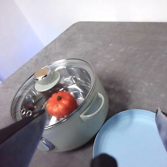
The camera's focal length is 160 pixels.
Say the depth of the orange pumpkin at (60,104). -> about 41.5 cm
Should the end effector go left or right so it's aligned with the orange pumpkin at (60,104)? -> left
